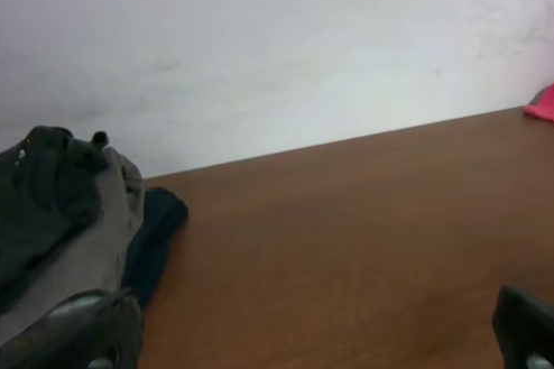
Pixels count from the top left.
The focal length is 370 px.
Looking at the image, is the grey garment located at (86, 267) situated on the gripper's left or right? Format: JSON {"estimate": "left"}
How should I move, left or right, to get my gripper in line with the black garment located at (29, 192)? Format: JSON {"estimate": "left"}
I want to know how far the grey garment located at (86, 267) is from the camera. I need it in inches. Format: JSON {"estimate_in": 11.7}
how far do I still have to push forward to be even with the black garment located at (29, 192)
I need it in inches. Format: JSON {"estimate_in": 8.3}
